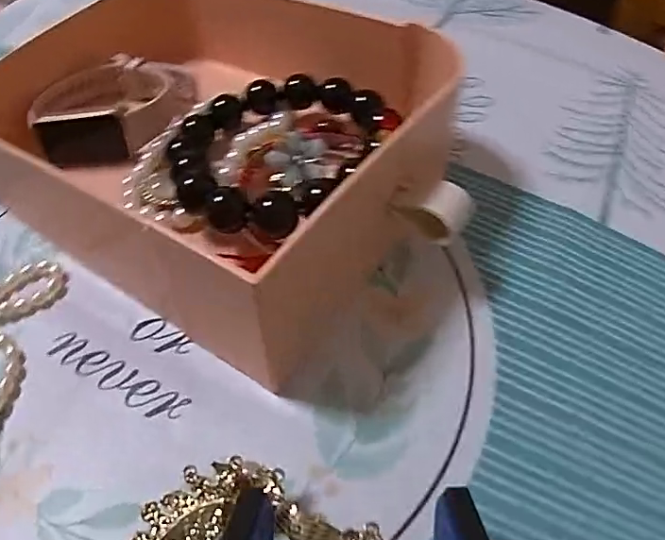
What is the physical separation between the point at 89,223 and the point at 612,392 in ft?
0.54

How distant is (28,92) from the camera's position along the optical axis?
0.22 meters

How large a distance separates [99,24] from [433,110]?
0.562 feet

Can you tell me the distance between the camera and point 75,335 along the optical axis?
17.1 centimetres

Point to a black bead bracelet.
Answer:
(247,156)

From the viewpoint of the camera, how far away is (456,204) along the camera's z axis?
164 mm

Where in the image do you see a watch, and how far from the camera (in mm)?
(87,133), 210 mm

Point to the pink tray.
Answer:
[340, 278]

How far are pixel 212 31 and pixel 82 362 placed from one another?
0.17 m

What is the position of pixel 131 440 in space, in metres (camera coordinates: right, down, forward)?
(-0.056, 0.046, 0.149)

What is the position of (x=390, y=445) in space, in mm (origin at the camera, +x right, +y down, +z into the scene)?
(15, 46, 148)

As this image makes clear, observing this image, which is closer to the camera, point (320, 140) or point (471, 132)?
point (320, 140)

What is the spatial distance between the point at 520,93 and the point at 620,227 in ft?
0.30

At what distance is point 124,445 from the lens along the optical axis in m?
0.15

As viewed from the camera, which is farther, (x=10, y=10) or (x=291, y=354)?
(x=10, y=10)

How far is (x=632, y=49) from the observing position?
306 millimetres

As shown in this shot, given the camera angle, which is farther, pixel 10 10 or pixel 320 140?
pixel 10 10

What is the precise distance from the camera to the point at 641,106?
262 mm

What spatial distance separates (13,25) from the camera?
0.34 m

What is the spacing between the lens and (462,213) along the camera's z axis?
0.17 metres
